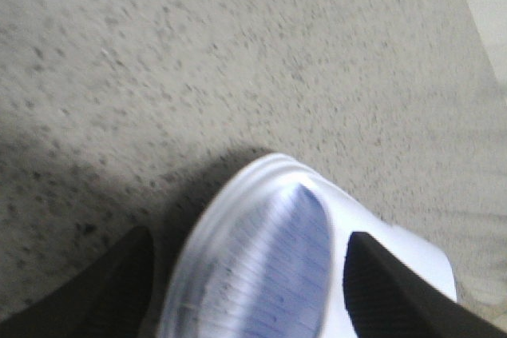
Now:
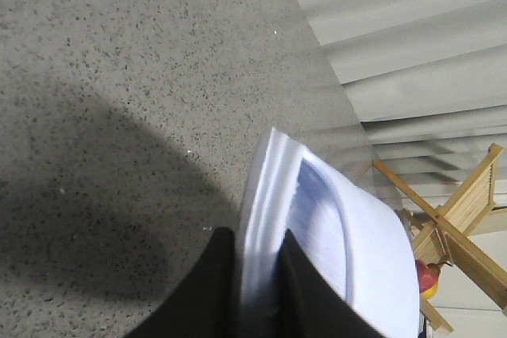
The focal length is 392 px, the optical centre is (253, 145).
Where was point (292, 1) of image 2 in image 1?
[492, 82]
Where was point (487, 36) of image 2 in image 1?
out of view
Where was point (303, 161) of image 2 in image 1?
moved
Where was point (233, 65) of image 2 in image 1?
[418, 176]
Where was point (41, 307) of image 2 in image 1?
out of view
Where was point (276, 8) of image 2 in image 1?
[474, 93]
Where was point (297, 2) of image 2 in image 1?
[497, 82]
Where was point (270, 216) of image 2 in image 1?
moved
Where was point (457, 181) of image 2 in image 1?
out of view
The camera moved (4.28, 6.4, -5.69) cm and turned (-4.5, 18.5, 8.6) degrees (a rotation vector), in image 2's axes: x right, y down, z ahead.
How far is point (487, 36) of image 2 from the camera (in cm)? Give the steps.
In image 1: out of view, so can't triangulate
Depth by eye ≈ 61.4 cm
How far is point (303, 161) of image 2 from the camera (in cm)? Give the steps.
In image 1: it moved, so can't triangulate
Depth by eye ≈ 12.8 cm
